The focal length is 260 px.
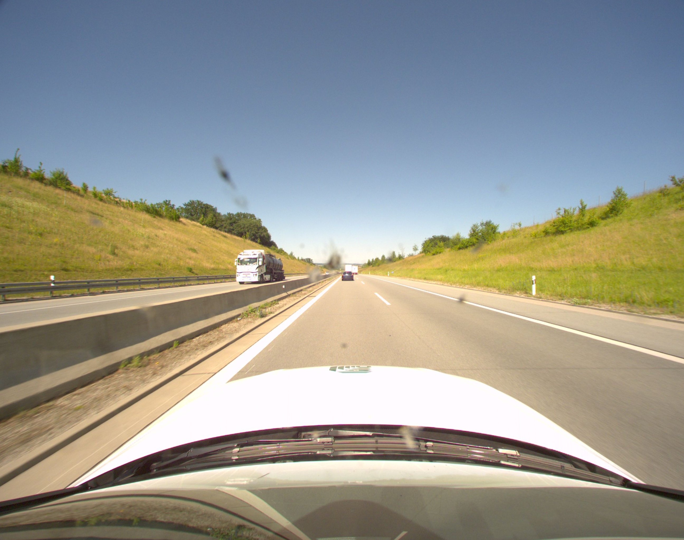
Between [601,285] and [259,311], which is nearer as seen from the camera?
[259,311]

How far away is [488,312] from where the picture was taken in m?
8.81

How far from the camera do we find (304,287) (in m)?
20.3

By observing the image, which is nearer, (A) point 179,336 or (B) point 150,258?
(A) point 179,336

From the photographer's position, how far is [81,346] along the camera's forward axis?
3.52 m

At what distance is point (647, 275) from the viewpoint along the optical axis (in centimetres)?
1087

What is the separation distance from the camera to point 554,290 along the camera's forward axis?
13.4 m

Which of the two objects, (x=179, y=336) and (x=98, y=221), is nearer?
(x=179, y=336)

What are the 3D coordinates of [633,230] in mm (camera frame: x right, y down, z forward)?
(18829, -2494, 16817)

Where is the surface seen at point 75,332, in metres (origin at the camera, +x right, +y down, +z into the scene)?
(-3.66, 0.85, 3.45)

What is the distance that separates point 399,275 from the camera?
55105mm

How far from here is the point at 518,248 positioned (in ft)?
88.7

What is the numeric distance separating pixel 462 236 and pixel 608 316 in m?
47.6

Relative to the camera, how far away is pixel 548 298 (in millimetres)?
12593

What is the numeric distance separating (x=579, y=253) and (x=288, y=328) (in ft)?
67.4

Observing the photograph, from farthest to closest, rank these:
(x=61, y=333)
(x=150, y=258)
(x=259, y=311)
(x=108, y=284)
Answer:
1. (x=150, y=258)
2. (x=108, y=284)
3. (x=259, y=311)
4. (x=61, y=333)

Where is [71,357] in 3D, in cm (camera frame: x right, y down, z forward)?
(-362, 115, 336)

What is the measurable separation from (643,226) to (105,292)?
36.5 metres

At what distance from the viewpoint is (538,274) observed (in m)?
16.9

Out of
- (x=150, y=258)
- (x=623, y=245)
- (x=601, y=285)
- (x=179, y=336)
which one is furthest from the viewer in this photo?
(x=150, y=258)

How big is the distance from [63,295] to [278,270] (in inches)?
874

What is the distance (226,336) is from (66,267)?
21964 mm

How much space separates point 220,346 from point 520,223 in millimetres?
40137
